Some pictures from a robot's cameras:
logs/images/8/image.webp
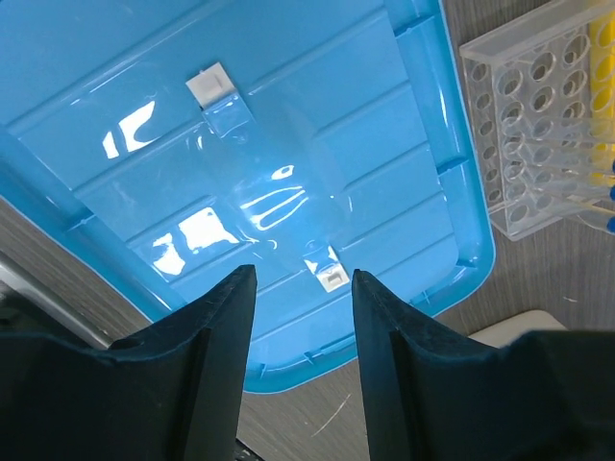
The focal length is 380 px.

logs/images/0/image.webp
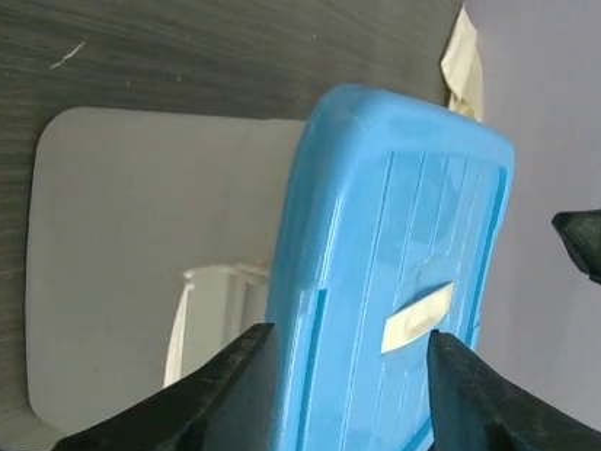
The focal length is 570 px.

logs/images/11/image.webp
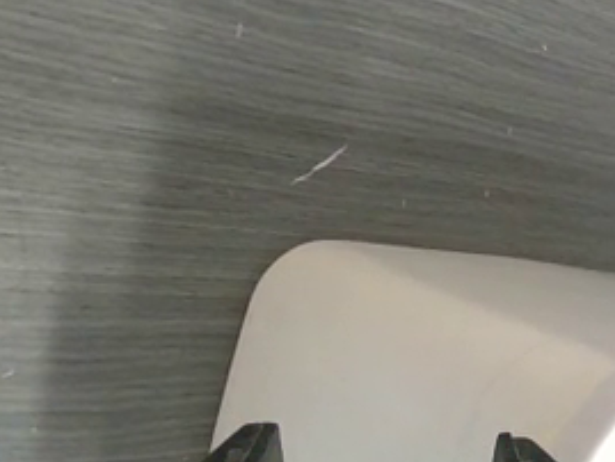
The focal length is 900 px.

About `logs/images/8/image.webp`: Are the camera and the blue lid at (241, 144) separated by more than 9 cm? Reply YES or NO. YES
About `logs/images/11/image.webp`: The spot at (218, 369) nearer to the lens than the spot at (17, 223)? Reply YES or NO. NO
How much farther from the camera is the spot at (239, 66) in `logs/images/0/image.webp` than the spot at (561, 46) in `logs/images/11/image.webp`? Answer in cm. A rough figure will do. 6
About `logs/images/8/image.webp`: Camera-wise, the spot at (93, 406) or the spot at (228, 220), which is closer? spot at (93, 406)
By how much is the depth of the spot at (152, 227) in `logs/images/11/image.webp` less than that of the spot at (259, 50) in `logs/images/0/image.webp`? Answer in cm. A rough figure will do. 15
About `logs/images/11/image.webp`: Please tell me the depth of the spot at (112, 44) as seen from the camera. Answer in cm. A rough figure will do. 28
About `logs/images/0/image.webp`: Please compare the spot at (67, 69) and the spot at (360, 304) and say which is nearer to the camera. spot at (360, 304)
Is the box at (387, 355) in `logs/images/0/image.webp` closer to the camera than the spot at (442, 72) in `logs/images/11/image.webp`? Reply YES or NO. YES
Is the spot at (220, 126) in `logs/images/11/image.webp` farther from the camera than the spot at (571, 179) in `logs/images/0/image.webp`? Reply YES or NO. NO
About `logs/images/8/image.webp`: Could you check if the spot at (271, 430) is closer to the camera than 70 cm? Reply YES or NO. YES
